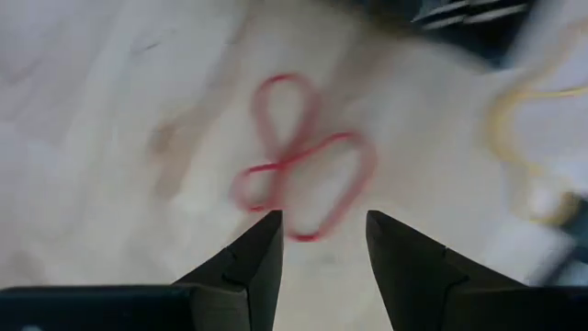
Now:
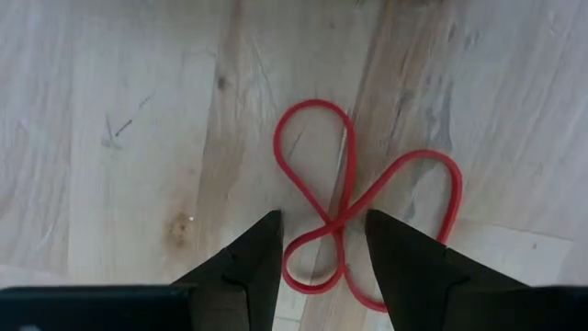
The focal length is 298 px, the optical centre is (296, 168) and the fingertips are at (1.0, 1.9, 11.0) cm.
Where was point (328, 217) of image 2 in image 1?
[280, 157]
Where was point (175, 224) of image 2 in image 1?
[163, 133]
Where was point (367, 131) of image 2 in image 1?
[320, 108]
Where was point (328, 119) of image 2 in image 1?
[297, 92]
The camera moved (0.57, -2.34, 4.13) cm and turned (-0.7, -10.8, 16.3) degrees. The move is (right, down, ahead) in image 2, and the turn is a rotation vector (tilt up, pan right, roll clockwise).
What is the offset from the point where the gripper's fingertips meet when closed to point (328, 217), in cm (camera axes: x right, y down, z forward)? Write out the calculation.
Same point in image 1: (280, 157)
Lens distortion: small
Corrected for the turn = (280, 157) rotated by (0.7, 10.8, -16.3) degrees = (333, 150)
Disparity in y = 150 - 217 = -67 px
Pixels from centre = 150 - 168 = -18 px
Depth = (focal length × move down - pixels from centre × move ahead) / disparity = (298 × (-2.34) - (-18) × 4.13) / (-67) = (-697.32 - (-74.34)) / (-67) = -622.98 / (-67) = 9.3 cm
Right of the camera = (x - centre x) × depth / focal length = (328 - 296) × 9.3 / 298 = 1.0 cm
Down from the camera = (y - centre y) × depth / focal length = (217 - 168) × 9.3 / 298 = 1.5 cm
Offset = (right, down, depth) - fingertips = (1.0, 1.5, 9.3) - (1.0, 1.9, 11.0) = (0.0, -0.4, -1.7) cm
Would closing now pinch that exact spot? yes
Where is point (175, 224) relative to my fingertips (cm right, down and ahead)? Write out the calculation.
Same point in image 1: (163, 133)
Lens distortion: small
Corrected for the turn = (163, 133) rotated by (0.7, 10.8, -16.3) degrees = (221, 160)
Disparity in y = 160 - 224 = -64 px
Pixels from centre = 160 - 168 = -8 px
Depth = (focal length × move down - pixels from centre × move ahead) / disparity = (298 × (-2.34) - (-8) × 4.13) / (-64) = (-697.32 - (-33.04)) / (-64) = -664.28 / (-64) = 10.4 cm
Right of the camera = (x - centre x) × depth / focal length = (175 - 296) × 10.4 / 298 = -4.2 cm
Down from the camera = (y - centre y) × depth / focal length = (224 - 168) × 10.4 / 298 = 2.0 cm
Offset = (right, down, depth) - fingertips = (-4.2, 2.0, 10.4) - (1.0, 1.9, 11.0) = (-5.2, 0.1, -0.6) cm
Would closing now pinch that exact spot? no
